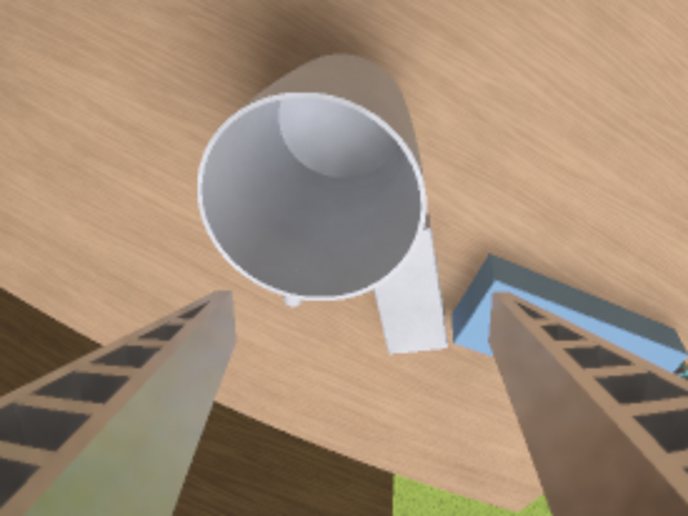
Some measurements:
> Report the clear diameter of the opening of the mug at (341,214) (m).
0.09 metres.
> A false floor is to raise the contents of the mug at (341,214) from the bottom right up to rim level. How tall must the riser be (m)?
0.11 metres.
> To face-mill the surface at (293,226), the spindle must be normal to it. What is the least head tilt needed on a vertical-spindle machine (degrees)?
86 degrees.
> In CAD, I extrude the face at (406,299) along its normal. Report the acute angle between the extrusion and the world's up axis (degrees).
0 degrees.
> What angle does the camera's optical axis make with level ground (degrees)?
57 degrees.
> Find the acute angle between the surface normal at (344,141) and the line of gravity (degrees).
0 degrees.
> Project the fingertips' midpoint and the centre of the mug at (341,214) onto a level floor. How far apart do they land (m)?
0.04 metres.
